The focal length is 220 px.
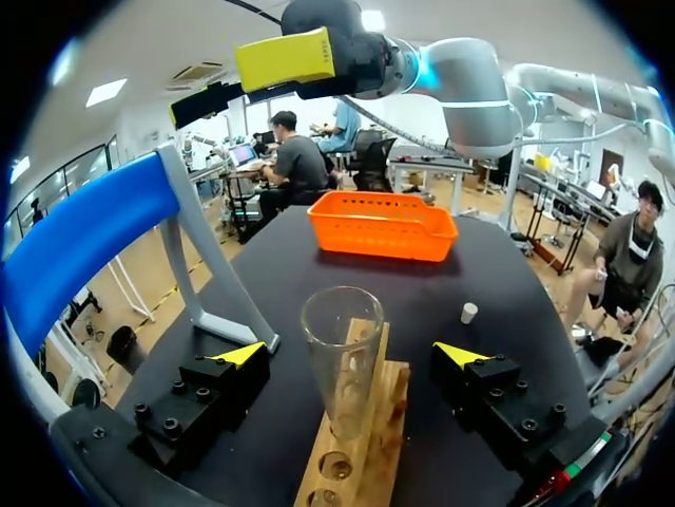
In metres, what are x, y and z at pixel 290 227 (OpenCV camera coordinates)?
(-0.153, -0.097, 0.574)

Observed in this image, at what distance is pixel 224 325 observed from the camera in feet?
0.949

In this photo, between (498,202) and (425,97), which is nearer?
(498,202)

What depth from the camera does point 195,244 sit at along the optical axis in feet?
0.610

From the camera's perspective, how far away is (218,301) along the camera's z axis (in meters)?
0.351

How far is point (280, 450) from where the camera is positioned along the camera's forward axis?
16.4 cm

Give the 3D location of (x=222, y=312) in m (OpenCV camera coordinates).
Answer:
(-0.214, 0.081, 0.330)

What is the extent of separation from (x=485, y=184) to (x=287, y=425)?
4578 mm

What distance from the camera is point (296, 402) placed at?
214mm

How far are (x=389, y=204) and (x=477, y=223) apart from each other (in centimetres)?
29.2

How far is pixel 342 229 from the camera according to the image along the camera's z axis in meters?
0.425

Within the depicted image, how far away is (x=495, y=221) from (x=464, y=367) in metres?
2.610

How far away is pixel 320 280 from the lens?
395 millimetres

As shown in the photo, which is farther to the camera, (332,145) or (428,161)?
(332,145)

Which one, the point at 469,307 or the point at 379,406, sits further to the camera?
the point at 469,307

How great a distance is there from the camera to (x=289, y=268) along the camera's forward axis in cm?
42.5

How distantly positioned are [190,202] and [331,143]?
2218 millimetres
